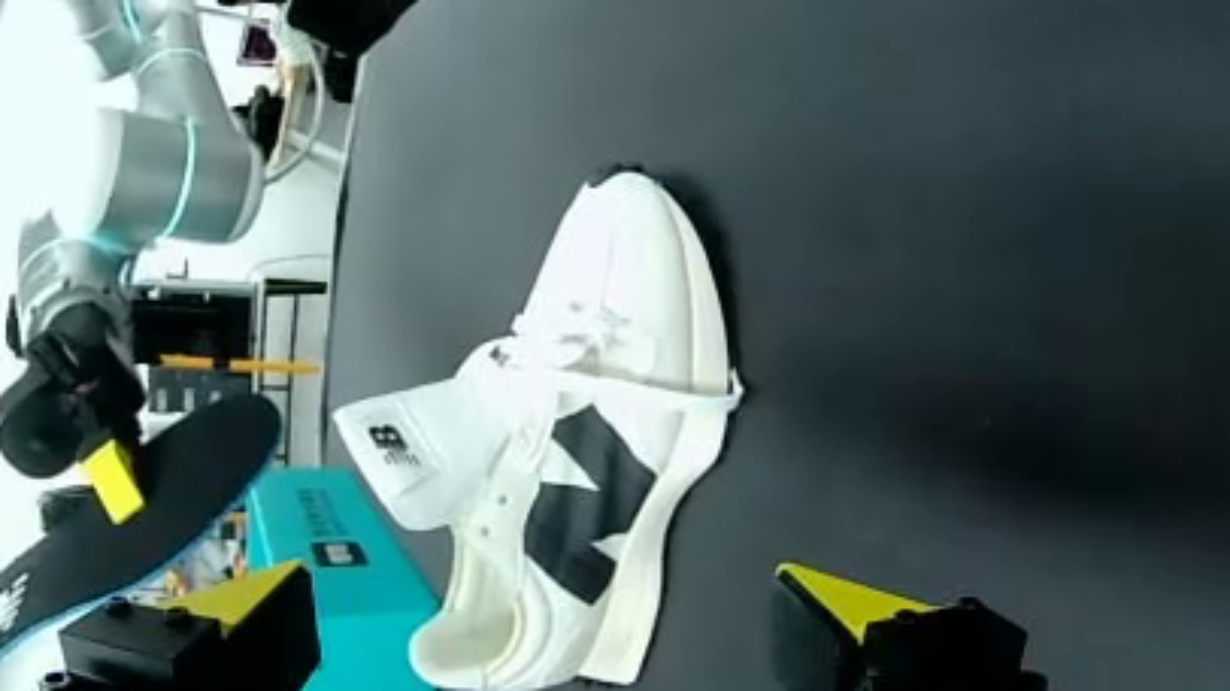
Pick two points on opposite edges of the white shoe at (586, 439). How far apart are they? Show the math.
Actual size ≈ 16.2 cm
Opposite edges: (387, 503), (740, 391)
Size in pixels = √((740 − 387)² + (503 − 391)²) = 370 px
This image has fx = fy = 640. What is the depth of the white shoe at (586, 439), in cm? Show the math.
Depth = focal length × actual size ÷ size in pixels = 640 × 16.2 ÷ 370 = 28.0 cm
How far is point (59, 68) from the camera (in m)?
2.346
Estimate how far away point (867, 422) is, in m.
0.229
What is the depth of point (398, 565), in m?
0.648
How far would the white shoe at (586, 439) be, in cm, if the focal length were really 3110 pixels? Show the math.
Depth = focal length × actual size ÷ size in pixels = 3110 × 16.2 ÷ 370 = 136.2 cm
